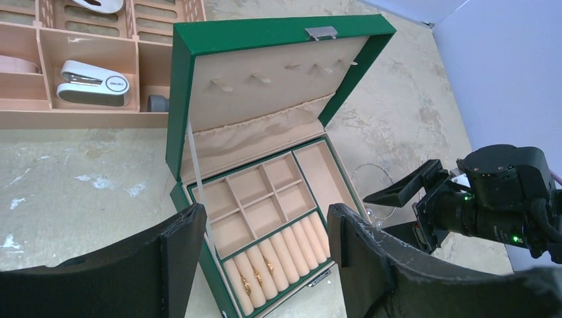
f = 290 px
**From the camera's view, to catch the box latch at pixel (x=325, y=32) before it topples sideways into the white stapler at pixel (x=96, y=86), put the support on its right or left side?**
Left.

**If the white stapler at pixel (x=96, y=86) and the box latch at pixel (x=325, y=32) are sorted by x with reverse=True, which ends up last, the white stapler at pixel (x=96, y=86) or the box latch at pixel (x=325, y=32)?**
The white stapler.

